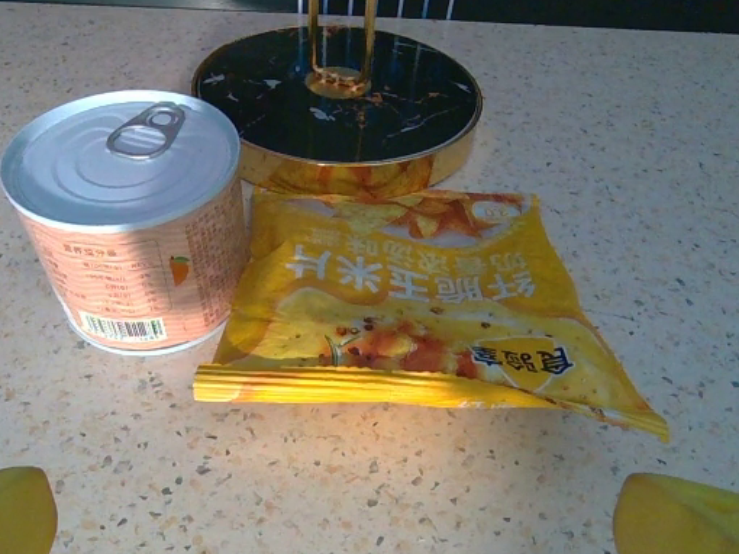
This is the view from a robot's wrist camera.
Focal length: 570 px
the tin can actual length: 94 millimetres
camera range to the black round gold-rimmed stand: 290 millimetres
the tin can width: 66 millimetres
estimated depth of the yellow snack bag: 187 millimetres
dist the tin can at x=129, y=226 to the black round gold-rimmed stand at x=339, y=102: 166 millimetres
